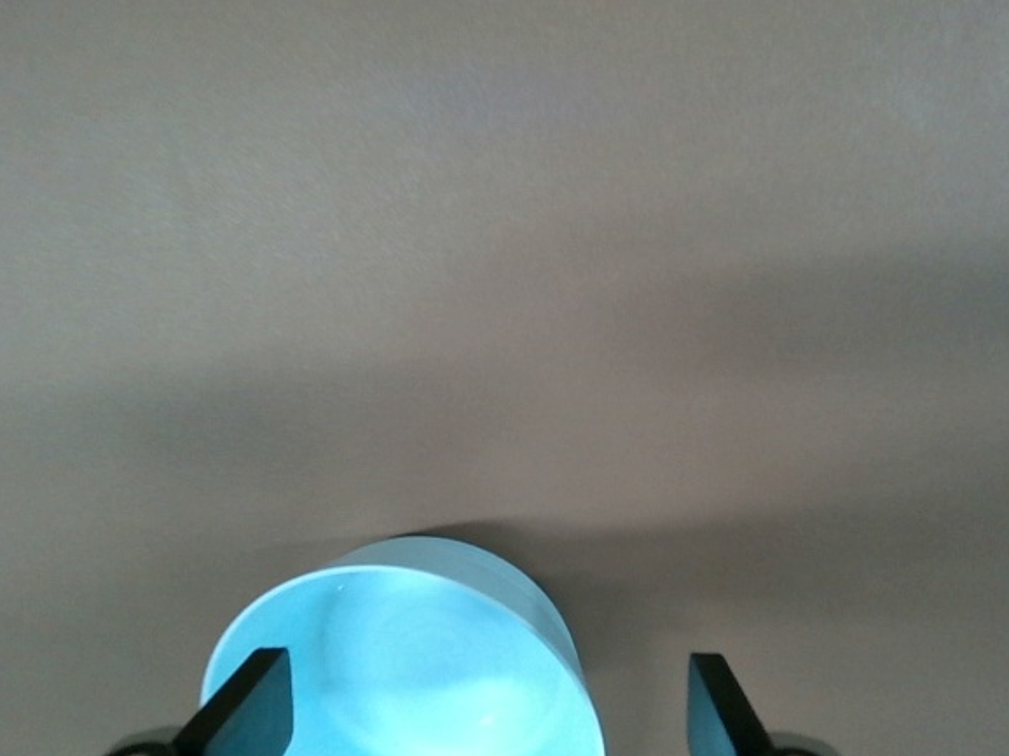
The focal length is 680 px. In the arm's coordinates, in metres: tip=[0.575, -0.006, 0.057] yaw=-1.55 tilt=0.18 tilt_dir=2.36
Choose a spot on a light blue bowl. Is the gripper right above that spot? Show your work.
Light blue bowl: at (449, 720)
Where the gripper would land: (516, 600)
Error right in the image ≈ -0.030 m
Error up in the image ≈ -0.064 m
Image right, in the arm's axes = (cos(yaw), sin(yaw)) = (cos(-1.55), sin(-1.55)) = (0.021, -1.000)
Image up, in the arm's axes = (-sin(yaw), cos(yaw)) = (1.000, 0.021)
Move = error right × image right + error up × image up = -0.030 × (0.021, -1.000) + (-0.064) × (1.000, 0.021) = (-0.065, 0.029) m
Target = tip + move = (0.575, -0.006) + (-0.065, 0.029) = (0.510, 0.023) m
Distance to move = √((-0.065)² + 0.029²) = 0.071 m
Lined up (within 0.02 m)? 0.071 ≥ 0.02, so no
